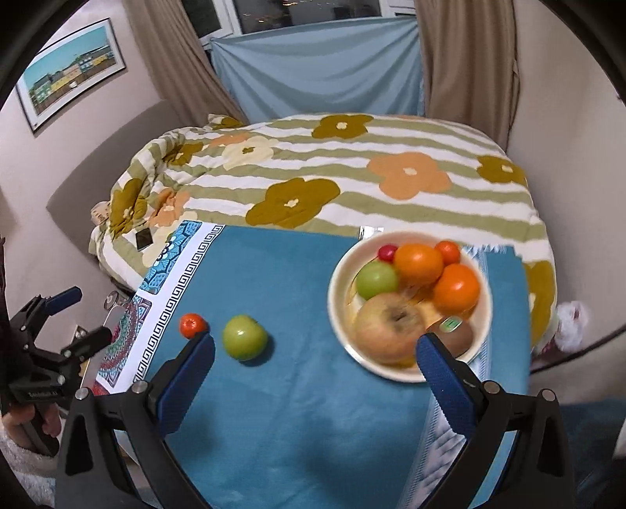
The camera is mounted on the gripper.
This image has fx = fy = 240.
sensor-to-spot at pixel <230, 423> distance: 23.6 centimetres.
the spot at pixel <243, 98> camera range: 131.1 centimetres.
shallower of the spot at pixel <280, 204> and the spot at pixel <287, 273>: The spot at pixel <287, 273>.
